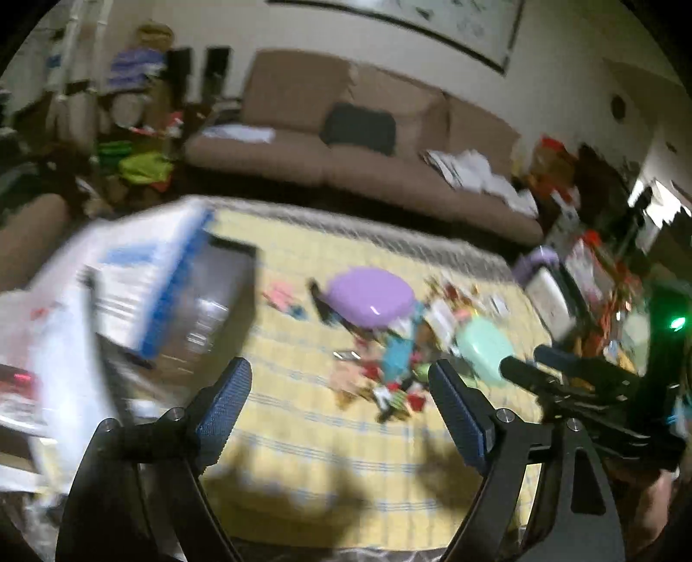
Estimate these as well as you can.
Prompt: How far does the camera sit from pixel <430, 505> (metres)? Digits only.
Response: 0.203

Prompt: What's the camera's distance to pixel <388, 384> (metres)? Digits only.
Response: 0.302

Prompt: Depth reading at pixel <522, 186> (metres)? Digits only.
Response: 1.359

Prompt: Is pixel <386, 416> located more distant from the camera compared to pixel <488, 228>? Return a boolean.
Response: False

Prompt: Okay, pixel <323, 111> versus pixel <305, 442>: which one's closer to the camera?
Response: pixel <305, 442>

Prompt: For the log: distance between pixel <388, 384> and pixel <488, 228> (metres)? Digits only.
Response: 1.118

